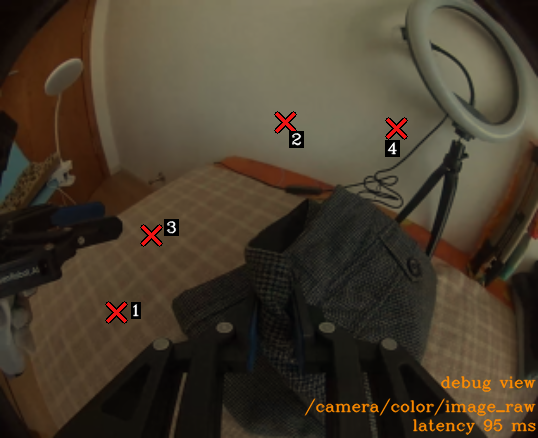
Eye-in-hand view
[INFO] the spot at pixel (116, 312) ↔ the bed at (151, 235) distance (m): 0.144
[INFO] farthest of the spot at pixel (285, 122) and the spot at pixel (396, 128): spot at pixel (285, 122)
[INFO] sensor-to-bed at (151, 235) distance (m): 0.310
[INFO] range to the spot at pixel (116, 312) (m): 0.206
